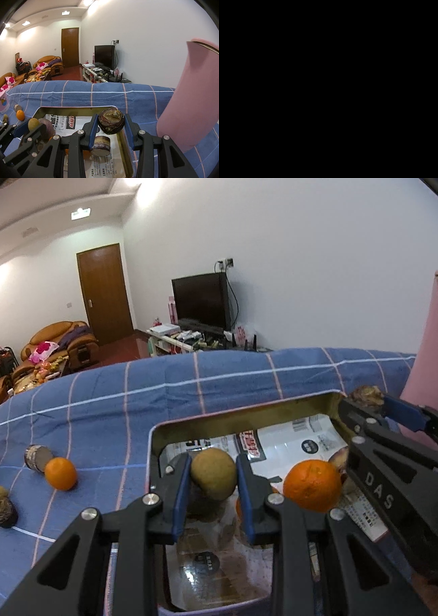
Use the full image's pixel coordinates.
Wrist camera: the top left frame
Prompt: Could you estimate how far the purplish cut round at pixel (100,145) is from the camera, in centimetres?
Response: 11.4 cm

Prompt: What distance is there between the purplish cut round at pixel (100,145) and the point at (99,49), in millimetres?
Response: 1883 mm

